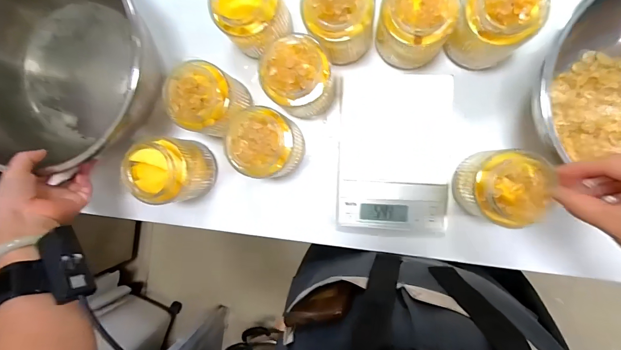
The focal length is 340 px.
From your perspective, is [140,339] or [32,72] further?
[140,339]

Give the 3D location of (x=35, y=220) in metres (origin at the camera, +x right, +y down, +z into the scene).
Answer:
(-0.306, 0.050, 0.374)

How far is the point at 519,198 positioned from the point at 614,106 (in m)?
0.219

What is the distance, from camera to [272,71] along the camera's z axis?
1.271ft

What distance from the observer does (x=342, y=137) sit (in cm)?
47.0

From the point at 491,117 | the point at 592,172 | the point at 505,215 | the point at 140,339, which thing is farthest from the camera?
the point at 140,339

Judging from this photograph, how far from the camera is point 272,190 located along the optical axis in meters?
0.506

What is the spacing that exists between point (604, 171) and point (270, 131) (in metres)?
0.308

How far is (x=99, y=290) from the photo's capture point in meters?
1.213

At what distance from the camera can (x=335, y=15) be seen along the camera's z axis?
1.221 feet

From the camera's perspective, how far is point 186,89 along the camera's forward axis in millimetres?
395

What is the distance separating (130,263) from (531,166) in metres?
1.498

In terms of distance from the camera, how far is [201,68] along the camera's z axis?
1.310 feet

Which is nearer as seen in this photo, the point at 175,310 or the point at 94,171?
the point at 94,171

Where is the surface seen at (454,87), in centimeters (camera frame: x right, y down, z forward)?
(19.9, -12.1, 46.3)

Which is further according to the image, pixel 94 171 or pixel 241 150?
pixel 94 171

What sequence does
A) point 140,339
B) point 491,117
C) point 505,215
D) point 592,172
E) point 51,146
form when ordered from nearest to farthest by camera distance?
1. point 592,172
2. point 505,215
3. point 491,117
4. point 51,146
5. point 140,339

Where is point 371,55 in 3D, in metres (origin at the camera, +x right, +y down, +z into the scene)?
(0.086, -0.167, 0.471)

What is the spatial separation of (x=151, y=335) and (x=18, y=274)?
109.5 centimetres

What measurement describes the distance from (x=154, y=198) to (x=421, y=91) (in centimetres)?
37.7

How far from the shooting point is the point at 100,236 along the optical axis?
3.746 ft

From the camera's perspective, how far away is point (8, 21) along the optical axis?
450 millimetres
